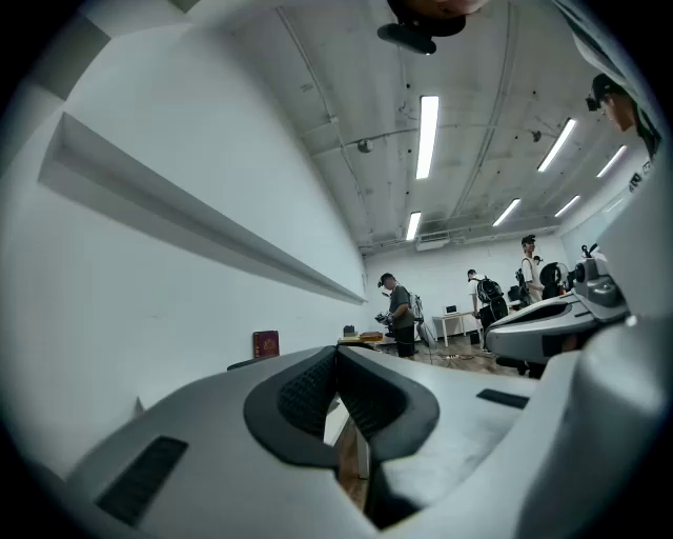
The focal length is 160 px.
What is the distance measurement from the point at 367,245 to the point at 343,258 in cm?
226.5

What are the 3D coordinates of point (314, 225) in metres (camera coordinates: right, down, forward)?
(-0.217, -0.468, 1.669)

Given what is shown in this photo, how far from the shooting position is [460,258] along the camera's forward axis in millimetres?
4298

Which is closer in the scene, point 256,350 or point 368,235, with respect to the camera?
point 256,350

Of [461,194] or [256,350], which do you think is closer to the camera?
[256,350]

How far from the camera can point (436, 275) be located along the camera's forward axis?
4441 millimetres

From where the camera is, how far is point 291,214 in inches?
47.82

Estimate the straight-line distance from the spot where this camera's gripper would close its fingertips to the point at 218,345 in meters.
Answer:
0.814

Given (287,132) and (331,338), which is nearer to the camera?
(287,132)

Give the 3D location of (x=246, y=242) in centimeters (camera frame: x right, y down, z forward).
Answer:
(-52.0, -15.7, 85.9)

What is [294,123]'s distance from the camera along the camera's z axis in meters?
1.461

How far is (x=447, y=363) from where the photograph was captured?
2.259 metres

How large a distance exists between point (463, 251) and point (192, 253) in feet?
19.954

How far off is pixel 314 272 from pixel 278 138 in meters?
1.299

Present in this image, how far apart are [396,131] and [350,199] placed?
4.783 ft

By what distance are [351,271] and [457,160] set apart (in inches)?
117.41

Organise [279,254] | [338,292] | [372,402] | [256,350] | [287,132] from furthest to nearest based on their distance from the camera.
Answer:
1. [338,292]
2. [287,132]
3. [279,254]
4. [256,350]
5. [372,402]

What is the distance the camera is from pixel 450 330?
12.985 ft

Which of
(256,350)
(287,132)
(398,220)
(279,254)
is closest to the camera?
(256,350)

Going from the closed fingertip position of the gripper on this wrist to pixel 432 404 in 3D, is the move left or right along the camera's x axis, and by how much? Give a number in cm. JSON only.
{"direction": "right", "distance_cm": 2.6}

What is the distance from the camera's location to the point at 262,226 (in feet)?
2.805

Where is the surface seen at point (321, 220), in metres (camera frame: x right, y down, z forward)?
(-0.170, -0.597, 1.894)

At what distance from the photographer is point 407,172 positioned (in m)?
2.482

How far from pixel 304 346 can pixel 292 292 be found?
0.512 metres

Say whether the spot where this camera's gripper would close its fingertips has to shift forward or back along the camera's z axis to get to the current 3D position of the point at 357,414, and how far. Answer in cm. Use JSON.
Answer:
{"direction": "back", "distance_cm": 3.7}

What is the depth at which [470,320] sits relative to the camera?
3.805 m

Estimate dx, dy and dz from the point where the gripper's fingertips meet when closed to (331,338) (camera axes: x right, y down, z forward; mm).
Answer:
(-52, 851, 1868)
